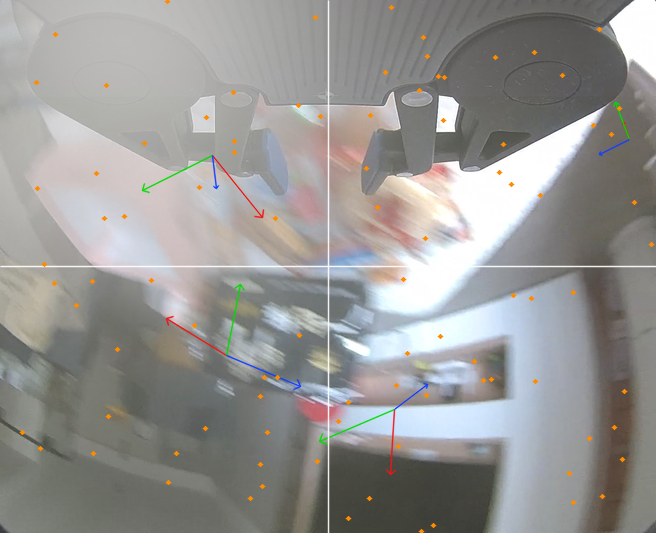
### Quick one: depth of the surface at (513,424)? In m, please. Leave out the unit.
1.11

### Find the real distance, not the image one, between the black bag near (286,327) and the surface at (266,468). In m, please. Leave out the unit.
3.27

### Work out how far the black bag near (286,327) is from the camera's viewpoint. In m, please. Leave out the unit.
0.40

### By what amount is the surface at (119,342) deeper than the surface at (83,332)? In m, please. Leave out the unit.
1.70

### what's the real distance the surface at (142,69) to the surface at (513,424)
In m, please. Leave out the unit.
1.63

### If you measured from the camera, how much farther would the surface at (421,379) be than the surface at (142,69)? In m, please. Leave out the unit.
2.02

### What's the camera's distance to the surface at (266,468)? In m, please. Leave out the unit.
2.78

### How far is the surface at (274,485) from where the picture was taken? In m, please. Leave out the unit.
2.54

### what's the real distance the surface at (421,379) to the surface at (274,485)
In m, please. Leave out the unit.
1.97

